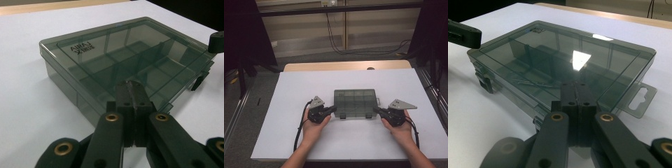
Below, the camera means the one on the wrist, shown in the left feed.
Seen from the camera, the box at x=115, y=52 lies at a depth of 25.3 centimetres.
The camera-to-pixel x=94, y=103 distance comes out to 10.9 centimetres.
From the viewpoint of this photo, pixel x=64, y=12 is 33.2 centimetres away.
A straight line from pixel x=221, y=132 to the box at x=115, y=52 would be 18.1 centimetres long.
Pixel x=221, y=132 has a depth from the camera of 17.3 centimetres.
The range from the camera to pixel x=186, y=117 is 18.0 centimetres.
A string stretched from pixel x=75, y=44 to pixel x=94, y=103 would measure 11.1 centimetres.
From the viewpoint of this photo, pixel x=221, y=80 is 25.2 centimetres away.
